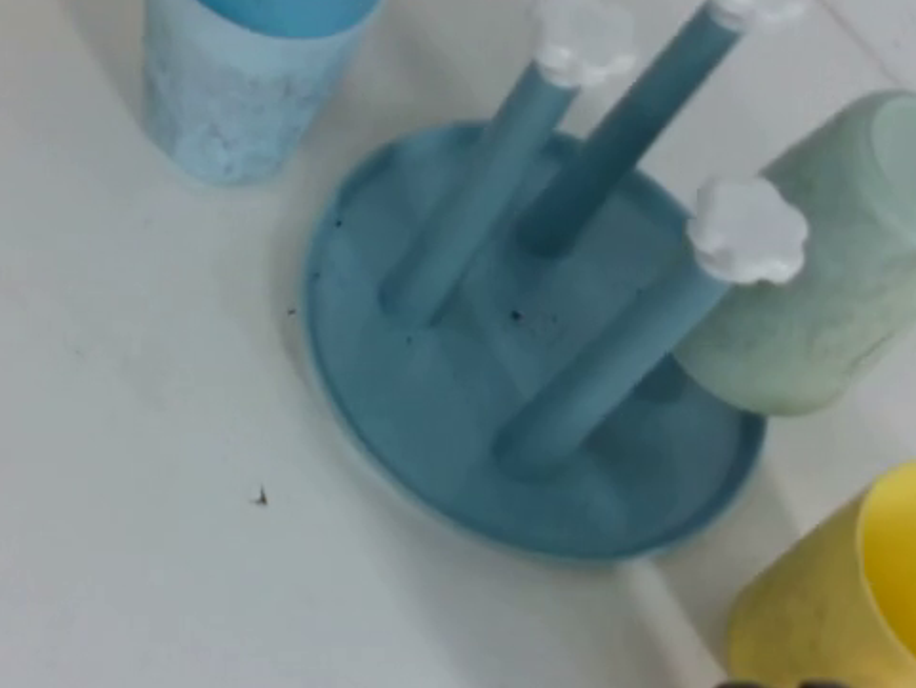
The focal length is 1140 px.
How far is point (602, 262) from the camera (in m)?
0.440
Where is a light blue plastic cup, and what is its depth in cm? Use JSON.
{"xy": [248, 52], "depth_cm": 34.5}
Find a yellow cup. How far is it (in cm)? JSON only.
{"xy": [846, 608], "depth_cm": 32.2}
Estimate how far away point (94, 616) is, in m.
0.335
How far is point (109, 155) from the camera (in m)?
0.401
